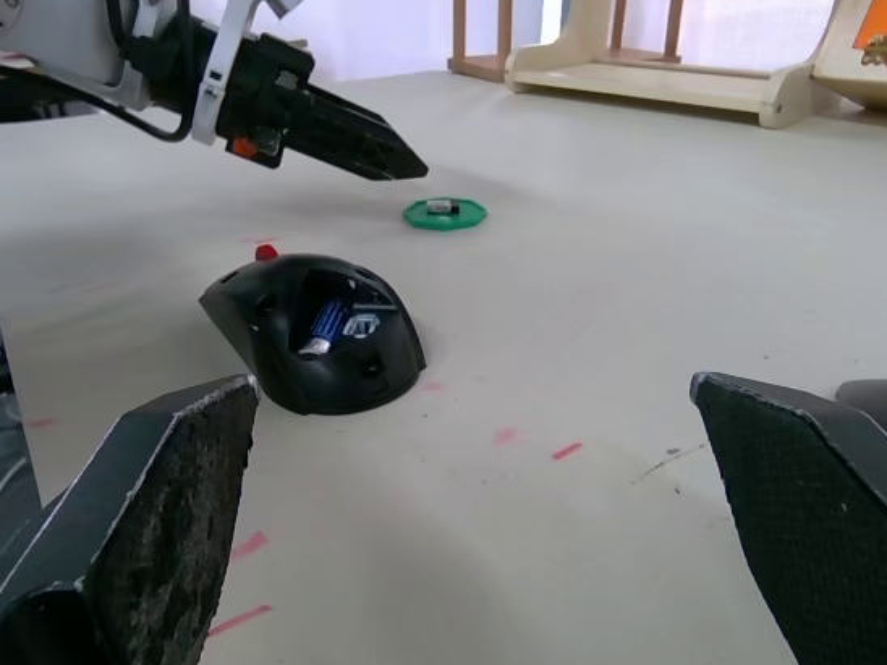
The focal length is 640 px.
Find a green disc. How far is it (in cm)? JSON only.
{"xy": [426, 214], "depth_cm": 37.0}
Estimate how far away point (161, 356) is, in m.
0.24
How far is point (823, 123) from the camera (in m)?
0.58
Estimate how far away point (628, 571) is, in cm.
15.0
